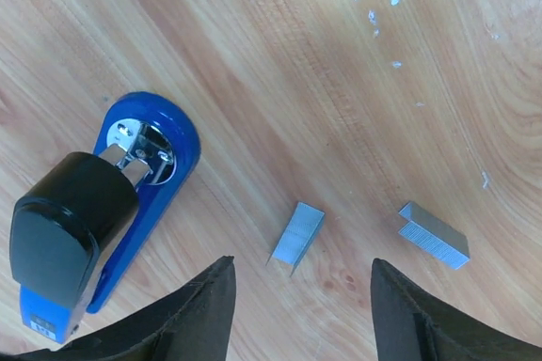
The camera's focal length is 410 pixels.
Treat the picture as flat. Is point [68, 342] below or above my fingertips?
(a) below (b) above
(a)
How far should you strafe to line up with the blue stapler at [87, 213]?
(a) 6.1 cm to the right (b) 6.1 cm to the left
(b)
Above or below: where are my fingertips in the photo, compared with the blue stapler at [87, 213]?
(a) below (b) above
(a)
